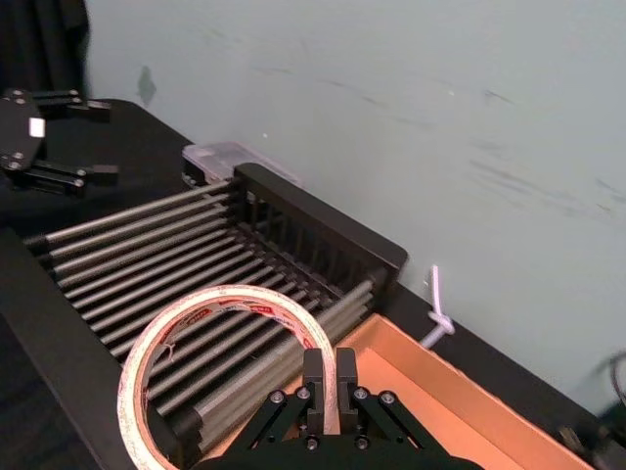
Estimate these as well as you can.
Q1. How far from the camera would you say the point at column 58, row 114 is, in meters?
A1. 0.341 meters, roughly.

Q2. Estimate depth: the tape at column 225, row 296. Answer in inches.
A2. The tape at column 225, row 296 sits about 7.5 inches away.

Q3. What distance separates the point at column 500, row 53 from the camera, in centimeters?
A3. 31.3 centimeters from the camera.

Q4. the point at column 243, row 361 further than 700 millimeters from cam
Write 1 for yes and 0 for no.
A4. 0

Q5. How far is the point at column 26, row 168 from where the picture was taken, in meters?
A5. It's roughly 0.287 meters from the lens.

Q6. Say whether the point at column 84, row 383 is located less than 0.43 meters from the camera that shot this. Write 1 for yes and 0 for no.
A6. 1

